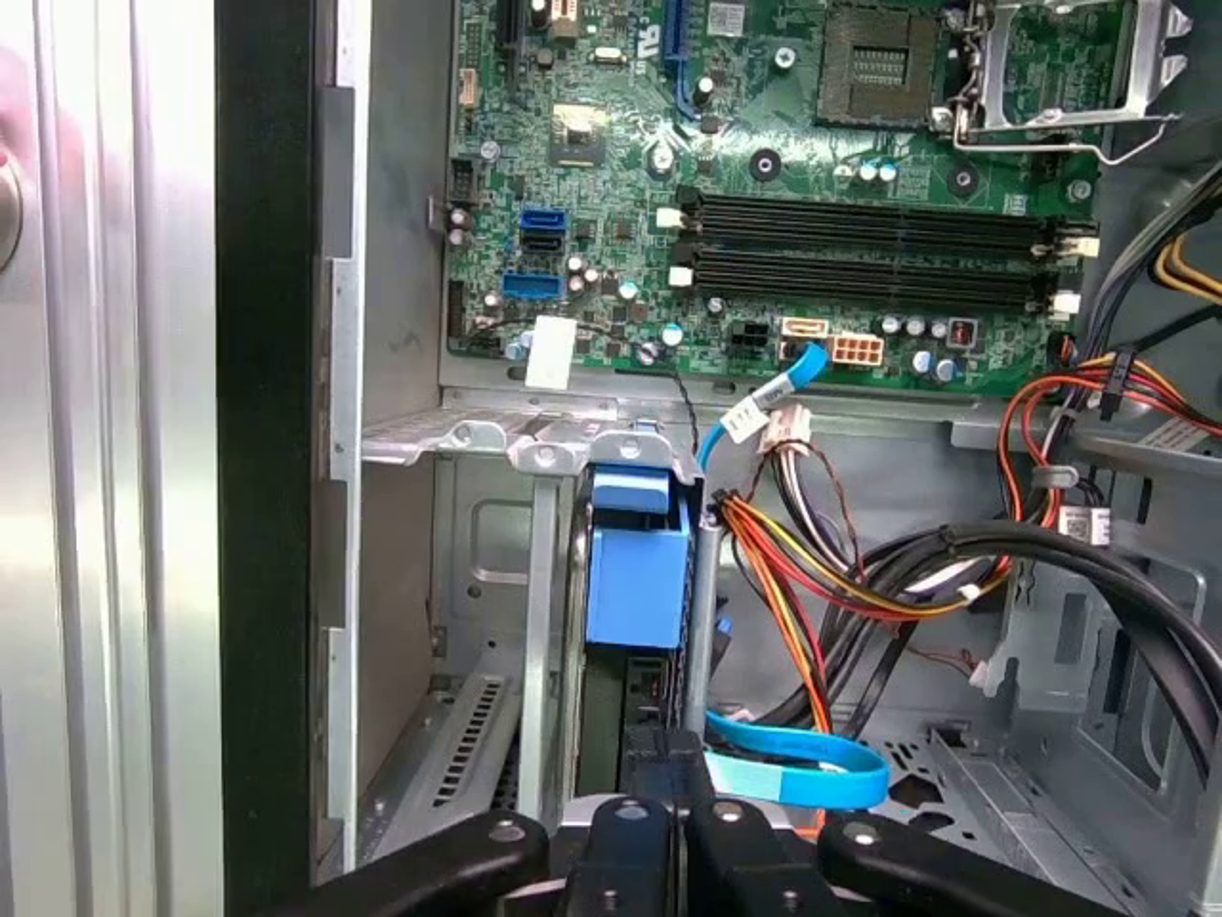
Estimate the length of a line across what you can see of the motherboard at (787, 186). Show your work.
Actual span ≈ 24.7 cm
Edge pixels: (450, 169), (1090, 203)
Span in pixels = √((1090 - 450)² + (203 - 169)²) = 641 px
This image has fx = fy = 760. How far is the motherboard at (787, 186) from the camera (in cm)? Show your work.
Distance from the camera = focal length × actual span / span in pixels = 760 × 24.7 / 641 = 29.3 cm
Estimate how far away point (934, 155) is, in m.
0.29
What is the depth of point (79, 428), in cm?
33.1
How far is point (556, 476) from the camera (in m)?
0.17
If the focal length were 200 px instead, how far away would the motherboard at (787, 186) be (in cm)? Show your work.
Distance from the camera = focal length × actual span / span in pixels = 200 × 24.7 / 641 = 7.7 cm
